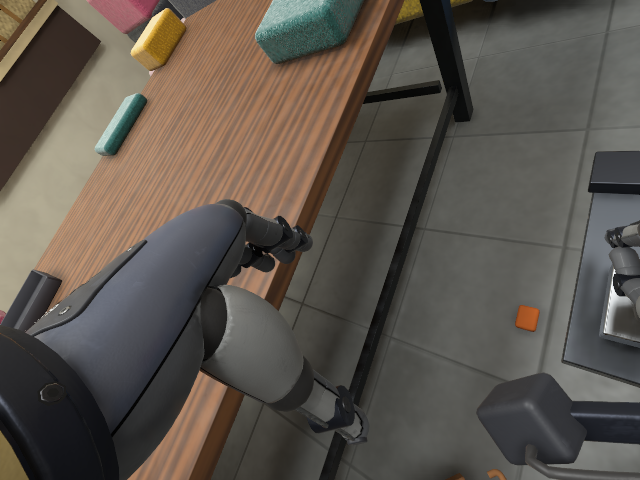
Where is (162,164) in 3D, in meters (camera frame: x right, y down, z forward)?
(-0.541, -0.259, 1.058)

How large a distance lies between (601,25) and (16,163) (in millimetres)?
5051

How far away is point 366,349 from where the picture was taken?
3.540 ft

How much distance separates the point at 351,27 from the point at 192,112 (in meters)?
0.643

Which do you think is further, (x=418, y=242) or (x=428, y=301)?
(x=418, y=242)

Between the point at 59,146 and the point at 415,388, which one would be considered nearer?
the point at 415,388

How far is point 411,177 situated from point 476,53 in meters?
0.776

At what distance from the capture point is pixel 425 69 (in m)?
1.785

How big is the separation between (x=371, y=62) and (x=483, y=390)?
1069mm

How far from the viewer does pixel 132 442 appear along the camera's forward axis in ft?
0.212

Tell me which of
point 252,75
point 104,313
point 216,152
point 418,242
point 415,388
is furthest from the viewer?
point 418,242

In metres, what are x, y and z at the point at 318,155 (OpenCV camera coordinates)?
(-0.003, -0.174, 0.636)

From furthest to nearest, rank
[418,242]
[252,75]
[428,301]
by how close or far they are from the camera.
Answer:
[418,242] > [428,301] > [252,75]

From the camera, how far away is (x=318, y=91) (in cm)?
72.9

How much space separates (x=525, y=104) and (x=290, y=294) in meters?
1.427

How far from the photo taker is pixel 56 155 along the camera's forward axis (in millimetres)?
3756

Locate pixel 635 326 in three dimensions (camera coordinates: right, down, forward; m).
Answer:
(0.264, 0.072, 0.257)

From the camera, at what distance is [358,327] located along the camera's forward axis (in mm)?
1375

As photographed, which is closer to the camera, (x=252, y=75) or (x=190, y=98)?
(x=252, y=75)

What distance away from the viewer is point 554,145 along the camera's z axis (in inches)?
48.66

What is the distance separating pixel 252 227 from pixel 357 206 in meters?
1.531

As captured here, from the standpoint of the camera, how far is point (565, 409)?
0.109 meters

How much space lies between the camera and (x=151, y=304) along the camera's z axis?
0.078 m
